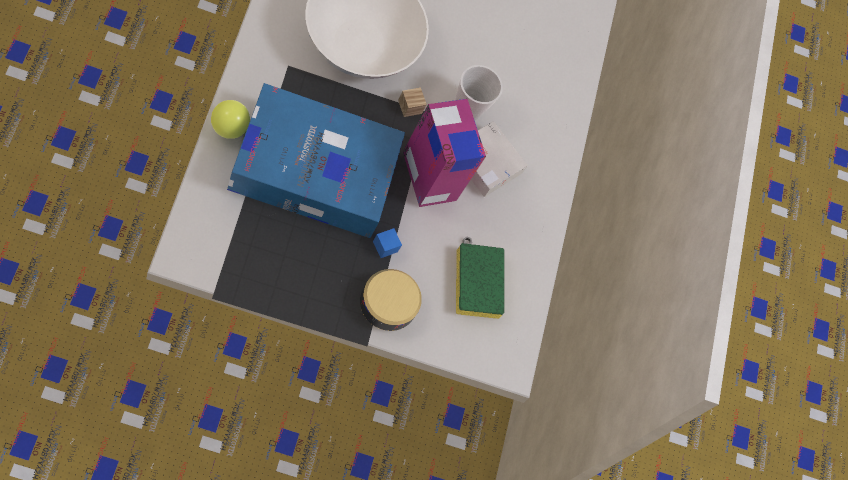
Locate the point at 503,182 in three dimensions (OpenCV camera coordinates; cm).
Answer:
(12.2, -8.8, 194.4)

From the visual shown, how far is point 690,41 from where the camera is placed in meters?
2.28

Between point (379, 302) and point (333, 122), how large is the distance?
0.28 meters

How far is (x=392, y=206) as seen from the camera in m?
1.90

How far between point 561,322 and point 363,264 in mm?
752

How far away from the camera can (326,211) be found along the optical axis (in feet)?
6.00

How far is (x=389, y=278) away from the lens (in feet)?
5.97

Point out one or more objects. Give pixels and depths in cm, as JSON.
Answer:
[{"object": "box", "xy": [443, 152], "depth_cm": 177.8}, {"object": "block", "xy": [412, 102], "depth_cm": 194.5}]

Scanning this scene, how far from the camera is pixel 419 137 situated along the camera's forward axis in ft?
6.10

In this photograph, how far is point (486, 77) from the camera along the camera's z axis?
6.431 ft

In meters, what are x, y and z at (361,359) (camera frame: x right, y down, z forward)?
(-0.129, 0.247, 2.625)

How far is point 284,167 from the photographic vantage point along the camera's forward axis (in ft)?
5.95

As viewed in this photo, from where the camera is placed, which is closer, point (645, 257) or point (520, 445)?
point (645, 257)

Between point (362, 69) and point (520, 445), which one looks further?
point (520, 445)

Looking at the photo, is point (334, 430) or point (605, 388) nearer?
point (605, 388)

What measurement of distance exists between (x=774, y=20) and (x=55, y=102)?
4.935 ft

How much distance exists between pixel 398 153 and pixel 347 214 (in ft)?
0.41

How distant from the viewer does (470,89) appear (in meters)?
1.99
